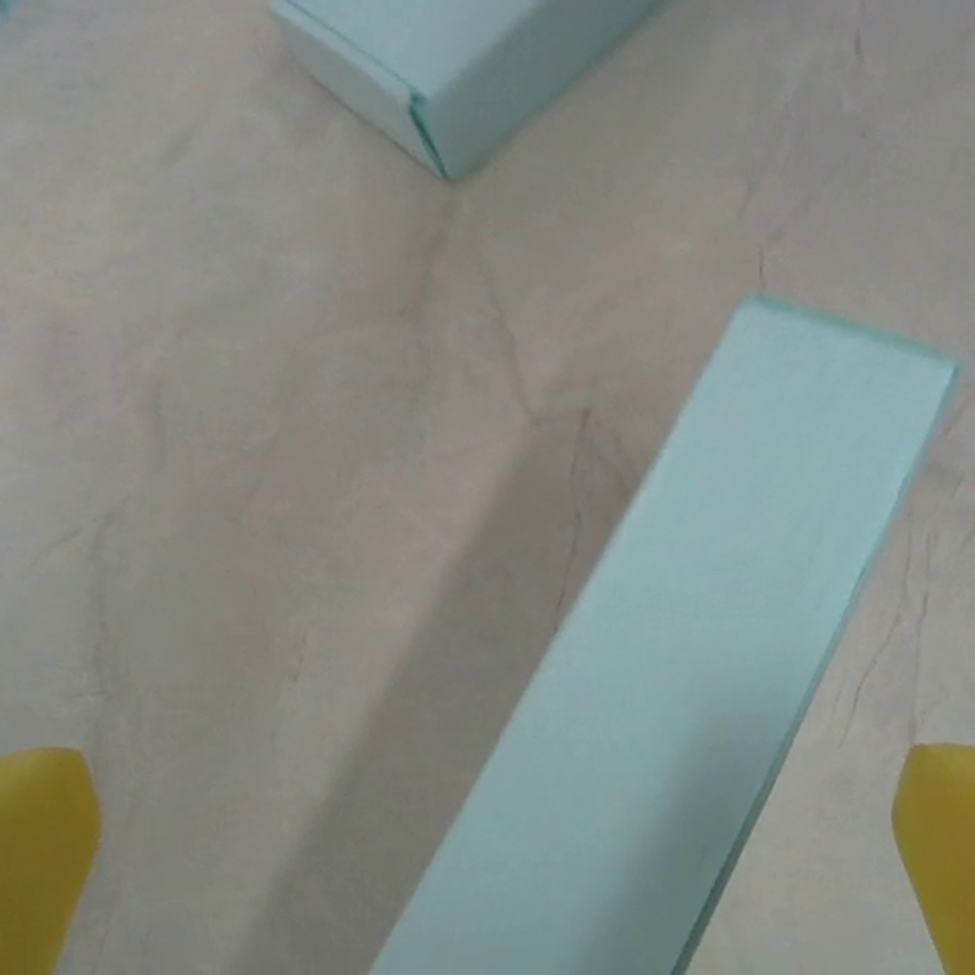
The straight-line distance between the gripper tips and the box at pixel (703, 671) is 2 inches.
